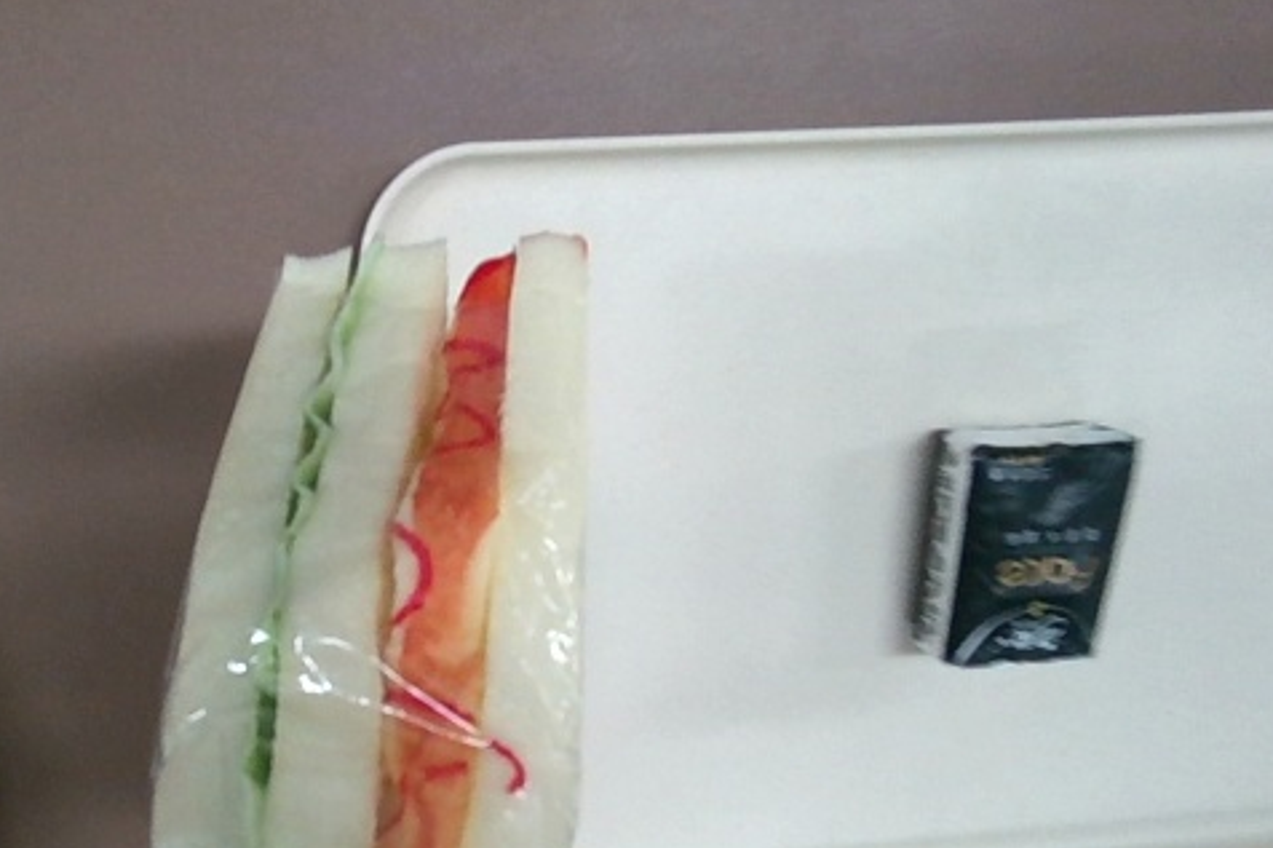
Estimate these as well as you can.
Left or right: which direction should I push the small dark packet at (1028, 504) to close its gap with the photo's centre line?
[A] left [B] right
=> [A] left
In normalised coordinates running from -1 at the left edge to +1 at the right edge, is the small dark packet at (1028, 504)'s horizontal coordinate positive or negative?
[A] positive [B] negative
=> [A] positive
